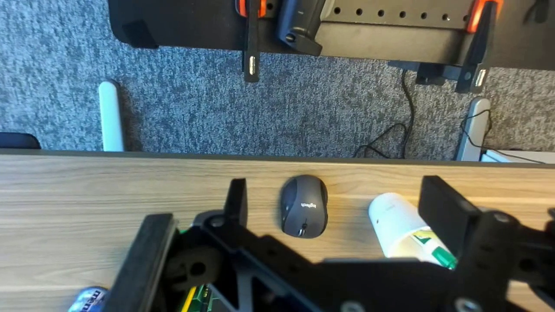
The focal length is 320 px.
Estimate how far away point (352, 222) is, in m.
0.496
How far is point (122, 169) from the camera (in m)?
0.437
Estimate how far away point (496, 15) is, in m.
0.352
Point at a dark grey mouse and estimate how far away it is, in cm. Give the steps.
Pixel: (303, 203)
Edges: (304, 175), (304, 238)
Size in the image = 238 - 175 = 63 px
Actual size ≈ 9.0 cm
Distance = focal length · actual size / size in the image = 320 · 9.0 / 63 = 45.7 cm
